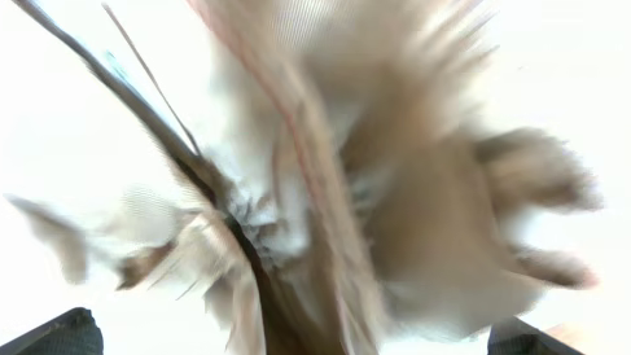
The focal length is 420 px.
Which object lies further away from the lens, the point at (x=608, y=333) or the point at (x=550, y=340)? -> The point at (x=608, y=333)
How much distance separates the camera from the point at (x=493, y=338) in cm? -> 9.6 cm
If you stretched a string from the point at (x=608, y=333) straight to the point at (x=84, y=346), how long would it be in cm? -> 15.9 cm
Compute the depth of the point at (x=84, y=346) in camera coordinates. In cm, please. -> 8.7 cm
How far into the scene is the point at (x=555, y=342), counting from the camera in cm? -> 7.9 cm
